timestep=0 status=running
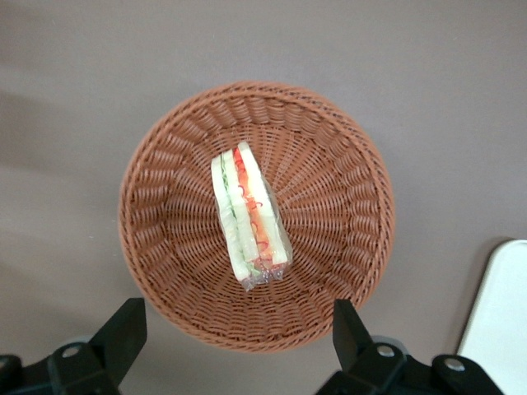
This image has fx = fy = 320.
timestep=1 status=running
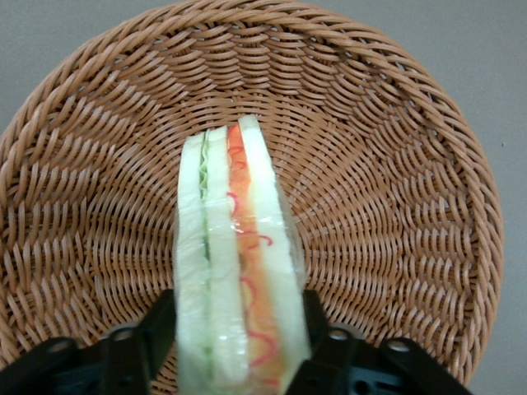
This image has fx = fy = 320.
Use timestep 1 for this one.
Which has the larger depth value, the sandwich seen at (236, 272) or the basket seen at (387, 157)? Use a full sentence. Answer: Checking the sandwich seen at (236, 272) against the basket seen at (387, 157), the farther from the camera turns out to be the basket.
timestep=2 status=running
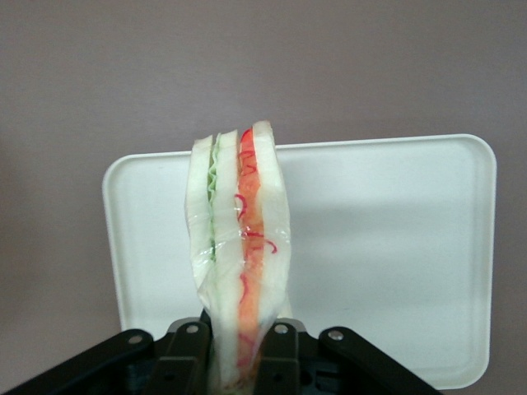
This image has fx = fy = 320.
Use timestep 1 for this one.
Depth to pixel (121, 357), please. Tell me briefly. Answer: The photo places pixel (121, 357) at a depth of 10.0 centimeters.
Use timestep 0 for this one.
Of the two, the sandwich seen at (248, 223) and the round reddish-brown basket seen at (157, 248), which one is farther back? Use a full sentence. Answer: Seen from the camera, of the sandwich seen at (248, 223) and the round reddish-brown basket seen at (157, 248) the further one is the round reddish-brown basket.
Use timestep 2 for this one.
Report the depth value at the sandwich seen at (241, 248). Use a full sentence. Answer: Along the camera's viewing axis, the sandwich seen at (241, 248) is 13.8 centimeters out.
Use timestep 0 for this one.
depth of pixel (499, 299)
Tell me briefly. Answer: The scene depth at pixel (499, 299) is 40.2 centimeters.
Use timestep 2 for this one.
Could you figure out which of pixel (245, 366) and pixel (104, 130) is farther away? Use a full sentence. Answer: Between pixel (104, 130) and pixel (245, 366), the one that lies farther from the camera is pixel (104, 130).
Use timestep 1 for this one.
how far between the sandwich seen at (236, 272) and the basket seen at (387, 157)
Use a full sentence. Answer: As the crow flies, the sandwich seen at (236, 272) to the basket seen at (387, 157) is 14.1 centimeters.
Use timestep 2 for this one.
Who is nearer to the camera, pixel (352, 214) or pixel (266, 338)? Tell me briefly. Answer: Depth-wise, of pixel (352, 214) and pixel (266, 338), the nearer is pixel (266, 338).
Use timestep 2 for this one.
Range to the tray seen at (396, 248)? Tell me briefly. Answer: The depth of the tray seen at (396, 248) is 32.5 centimeters.
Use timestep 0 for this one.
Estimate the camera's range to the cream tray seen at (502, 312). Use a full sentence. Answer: The distance between the camera and the cream tray seen at (502, 312) comes out to 40.4 centimeters.
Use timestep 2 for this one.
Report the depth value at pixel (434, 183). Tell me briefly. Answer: The scene depth at pixel (434, 183) is 31.6 centimeters.
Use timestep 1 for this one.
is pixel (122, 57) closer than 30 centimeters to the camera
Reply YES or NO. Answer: YES.
